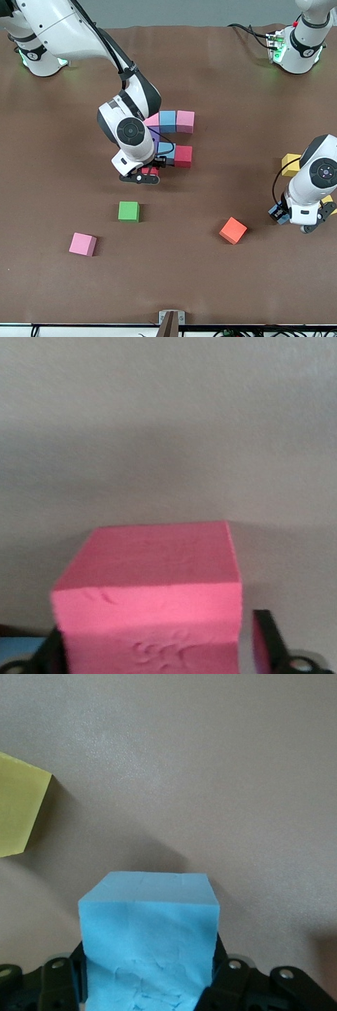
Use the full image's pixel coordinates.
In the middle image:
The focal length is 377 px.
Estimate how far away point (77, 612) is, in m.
0.12
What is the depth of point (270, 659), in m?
0.12
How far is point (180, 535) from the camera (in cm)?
16.0
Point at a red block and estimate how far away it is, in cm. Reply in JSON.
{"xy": [148, 593], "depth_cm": 11.8}
